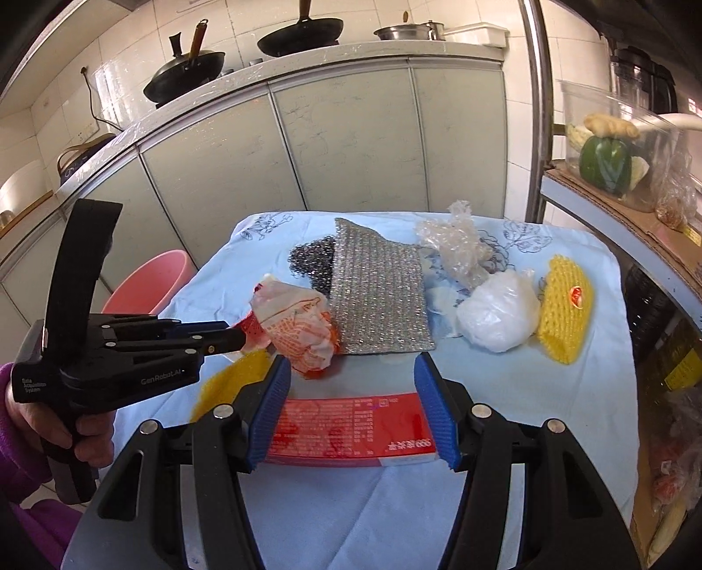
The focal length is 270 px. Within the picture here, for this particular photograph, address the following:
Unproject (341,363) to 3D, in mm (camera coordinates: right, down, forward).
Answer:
(-8, 57, 205)

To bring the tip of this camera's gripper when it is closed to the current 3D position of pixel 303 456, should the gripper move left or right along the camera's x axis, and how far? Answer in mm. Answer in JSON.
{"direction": "left", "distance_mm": 29}

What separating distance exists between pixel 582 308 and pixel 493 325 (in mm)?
81

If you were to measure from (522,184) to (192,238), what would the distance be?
1.141 m

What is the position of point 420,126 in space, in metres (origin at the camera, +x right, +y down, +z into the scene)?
(0.203, -0.487, 0.681)

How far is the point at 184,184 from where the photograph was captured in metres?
0.596

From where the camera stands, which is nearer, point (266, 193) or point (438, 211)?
point (266, 193)

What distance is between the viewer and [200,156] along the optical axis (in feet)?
1.860

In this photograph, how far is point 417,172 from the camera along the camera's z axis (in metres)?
0.777

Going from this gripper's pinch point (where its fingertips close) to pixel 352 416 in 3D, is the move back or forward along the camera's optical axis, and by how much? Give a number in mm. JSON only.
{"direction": "forward", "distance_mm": 19}

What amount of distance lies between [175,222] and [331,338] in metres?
0.723

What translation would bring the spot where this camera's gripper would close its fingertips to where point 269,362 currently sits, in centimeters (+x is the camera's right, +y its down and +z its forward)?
(-5.9, 1.4, 5.0)

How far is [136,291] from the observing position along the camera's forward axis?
41.2cm

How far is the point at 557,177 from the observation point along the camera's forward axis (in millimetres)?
300

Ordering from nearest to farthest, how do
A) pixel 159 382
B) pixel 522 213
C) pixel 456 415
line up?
1. pixel 456 415
2. pixel 159 382
3. pixel 522 213

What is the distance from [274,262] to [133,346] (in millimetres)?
221

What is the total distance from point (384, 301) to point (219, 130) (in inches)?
25.25

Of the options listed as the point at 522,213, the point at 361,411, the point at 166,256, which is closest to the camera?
the point at 361,411

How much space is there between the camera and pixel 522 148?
0.721 meters

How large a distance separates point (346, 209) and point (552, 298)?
27.75 inches

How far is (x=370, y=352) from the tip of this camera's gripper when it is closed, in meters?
0.073

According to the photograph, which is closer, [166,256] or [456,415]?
[456,415]

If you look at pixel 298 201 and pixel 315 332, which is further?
pixel 298 201

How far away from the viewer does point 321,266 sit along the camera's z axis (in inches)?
9.76

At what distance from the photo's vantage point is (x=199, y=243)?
71.5 cm

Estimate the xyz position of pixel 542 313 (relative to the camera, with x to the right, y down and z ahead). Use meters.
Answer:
(0.136, 0.017, 0.158)

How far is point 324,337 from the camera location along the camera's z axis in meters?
0.171
